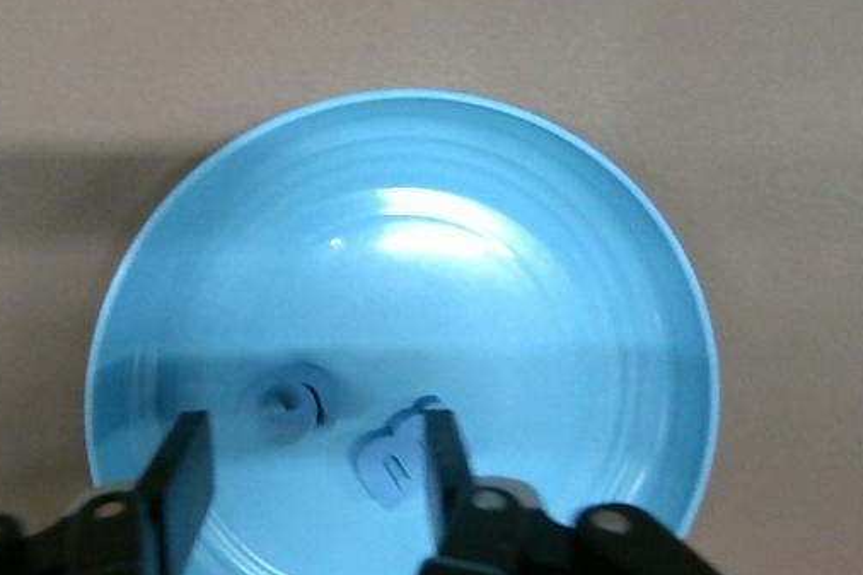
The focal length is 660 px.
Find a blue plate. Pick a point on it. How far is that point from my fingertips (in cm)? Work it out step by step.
Where the fingertips would meet: at (316, 439), depth ≈ 16.4 cm
Blue plate: at (411, 246), depth ≈ 21.9 cm
Forward = object depth − fingertip depth = 21.9 − 16.4 = 5.5 cm
Right of the fingertips ≈ 2.8 cm
Down from the fingertips ≈ -4.4 cm
Total distance = √(forward² + right² + down²) = √(5.5² + 2.8² + (-4.4)²) = 7.6 cm
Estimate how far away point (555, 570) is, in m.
0.103
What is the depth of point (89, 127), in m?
0.215
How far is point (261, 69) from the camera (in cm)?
21.8
